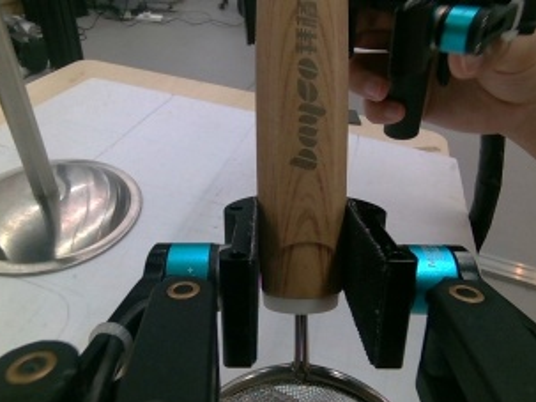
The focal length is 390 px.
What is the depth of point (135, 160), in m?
0.399
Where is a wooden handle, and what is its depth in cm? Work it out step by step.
Pixel: (301, 25)
Edge pixels: (257, 156), (345, 156)
Size in the image = 345 - 257 = 88 px
Real size: about 2.0 cm
Distance = focal length * real size / size in the image = 390 * 2.0 / 88 = 8.9 cm
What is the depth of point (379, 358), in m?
0.076
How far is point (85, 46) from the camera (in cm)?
245.6
